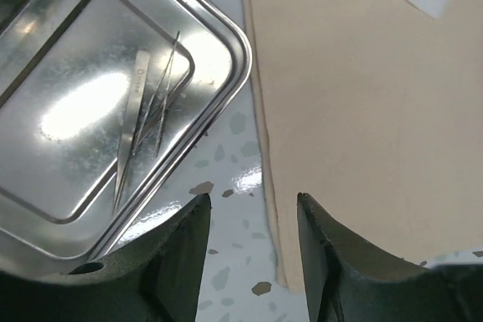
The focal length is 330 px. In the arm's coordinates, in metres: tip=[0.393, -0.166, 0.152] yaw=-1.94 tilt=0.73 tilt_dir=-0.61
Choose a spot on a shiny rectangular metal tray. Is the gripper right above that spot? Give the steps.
Shiny rectangular metal tray: at (84, 5)
Going straight down, the gripper lands at: (227, 150)
Gap right in the picture ≈ -0.103 m
Gap up in the picture ≈ 0.112 m
Picture right, in the arm's axes = (cos(yaw), sin(yaw)) = (cos(-1.94), sin(-1.94)) = (-0.361, -0.933)
Picture up, in the arm's axes = (-sin(yaw), cos(yaw)) = (0.933, -0.361)
Move = gap right × picture right + gap up × picture up = -0.103 × (-0.361, -0.933) + 0.112 × (0.933, -0.361) = (0.142, 0.056) m
Goal = tip + move = (0.393, -0.166) + (0.142, 0.056) = (0.535, -0.110) m
Length of the move = √(0.142² + 0.056²) = 0.153 m
Lined up (within 0.02 m)? 0.153 ≥ 0.02, so no
